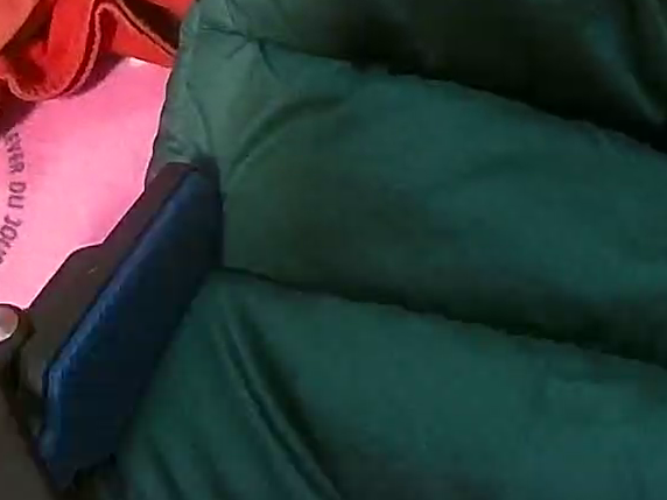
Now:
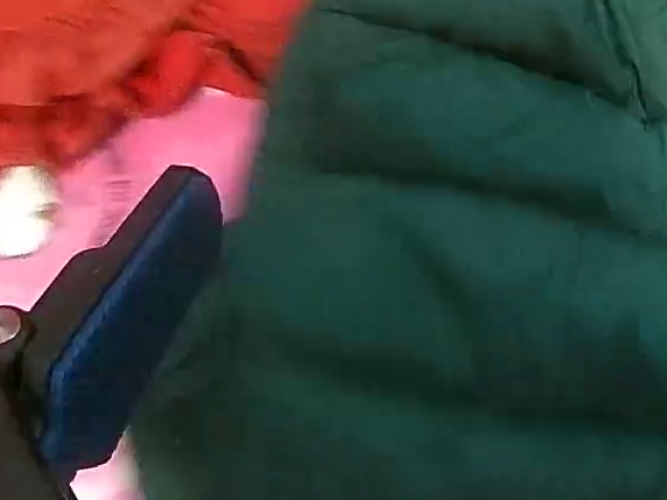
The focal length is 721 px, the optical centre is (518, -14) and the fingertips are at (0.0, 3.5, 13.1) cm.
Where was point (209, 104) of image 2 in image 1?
[123, 77]
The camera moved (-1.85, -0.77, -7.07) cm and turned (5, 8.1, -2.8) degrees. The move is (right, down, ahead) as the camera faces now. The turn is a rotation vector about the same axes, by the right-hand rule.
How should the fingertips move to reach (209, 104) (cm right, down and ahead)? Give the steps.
Same point in image 1: (123, 77)
Lens distortion: significant, but it mostly cancels in the depth
With the camera's turn undone = (123, 77) rotated by (-5, -8.1, 2.8) degrees = (-35, 130)
Shift in x = -35 - 209 = -244 px
Pixels from centre = -35 - 518 = -553 px
Depth = (focal length × move right - pixels from centre × move ahead) / shift = (721 × (-1.85) - (-553) × (-7.07)) / (-244) = (-1333.85 - 3909.71) / (-244) = -5243.56 / (-244) = 21.5 cm
Right of the camera ≈ -10.0 cm
Down from the camera ≈ 3.8 cm
Offset = (right, down, depth) - fingertips = (-10.0, 3.8, 21.5) - (0.0, 3.5, 13.1) = (-10.0, 0.3, 8.4) cm
Between the fingers? no
